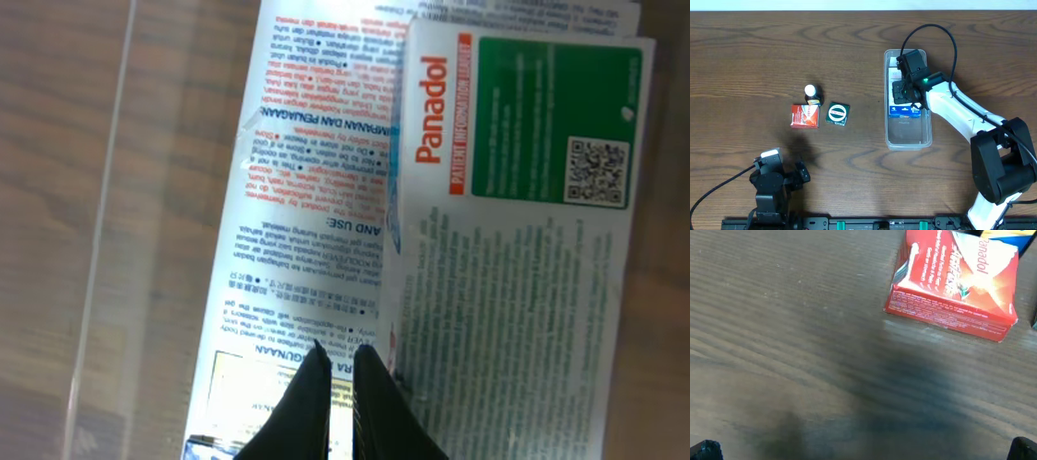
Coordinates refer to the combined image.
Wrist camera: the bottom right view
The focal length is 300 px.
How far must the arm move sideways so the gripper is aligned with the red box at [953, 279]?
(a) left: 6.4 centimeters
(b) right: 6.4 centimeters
(b)
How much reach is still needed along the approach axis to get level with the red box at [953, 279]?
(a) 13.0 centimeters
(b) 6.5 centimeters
(a)
